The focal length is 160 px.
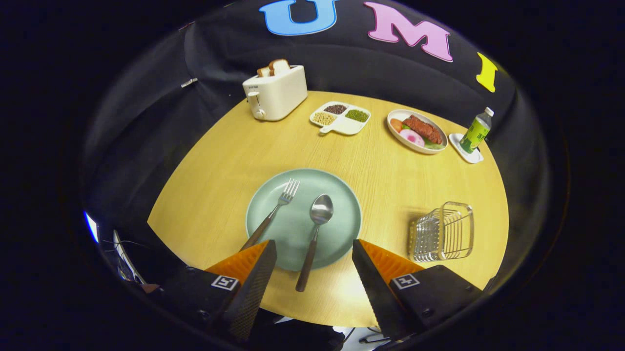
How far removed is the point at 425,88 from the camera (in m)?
0.426

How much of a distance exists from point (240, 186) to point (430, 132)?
0.535 meters

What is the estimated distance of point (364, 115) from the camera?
0.447 metres

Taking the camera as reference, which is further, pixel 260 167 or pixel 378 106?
pixel 378 106

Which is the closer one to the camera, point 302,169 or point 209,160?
point 302,169

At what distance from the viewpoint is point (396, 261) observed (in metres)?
0.095

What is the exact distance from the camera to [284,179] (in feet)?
1.046

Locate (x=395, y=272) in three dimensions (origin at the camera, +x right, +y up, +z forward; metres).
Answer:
(0.052, -0.068, 0.079)

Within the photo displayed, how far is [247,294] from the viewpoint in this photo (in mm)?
61

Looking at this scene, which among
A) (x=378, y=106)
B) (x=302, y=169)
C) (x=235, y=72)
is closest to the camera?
(x=302, y=169)

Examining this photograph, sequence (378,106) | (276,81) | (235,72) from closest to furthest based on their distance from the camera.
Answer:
1. (276,81)
2. (378,106)
3. (235,72)

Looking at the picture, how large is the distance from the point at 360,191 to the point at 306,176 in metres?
0.113

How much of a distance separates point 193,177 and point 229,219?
21.4cm

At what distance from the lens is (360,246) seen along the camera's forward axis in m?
0.127

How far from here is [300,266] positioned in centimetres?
22.6

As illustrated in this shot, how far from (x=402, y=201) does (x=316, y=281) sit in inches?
9.37

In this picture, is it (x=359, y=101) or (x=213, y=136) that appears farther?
(x=359, y=101)

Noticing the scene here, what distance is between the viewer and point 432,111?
510mm

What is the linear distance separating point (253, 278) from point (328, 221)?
20.8cm

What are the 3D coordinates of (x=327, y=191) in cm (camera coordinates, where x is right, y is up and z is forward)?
(2.3, -2.1, 30.9)

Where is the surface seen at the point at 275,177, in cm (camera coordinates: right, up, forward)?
(-8.0, 1.1, 31.1)

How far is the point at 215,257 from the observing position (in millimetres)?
239

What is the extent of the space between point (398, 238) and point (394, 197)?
0.097 m
